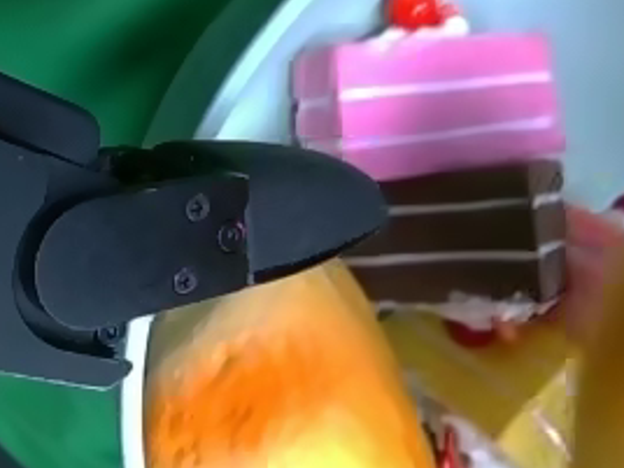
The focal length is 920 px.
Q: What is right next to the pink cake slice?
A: A dark brown cake slice with white stripes is right next to it.
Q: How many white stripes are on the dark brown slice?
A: Two stripes.
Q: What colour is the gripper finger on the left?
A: The gripper finger on the left is black.
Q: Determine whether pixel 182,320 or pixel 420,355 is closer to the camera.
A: Pixel 182,320
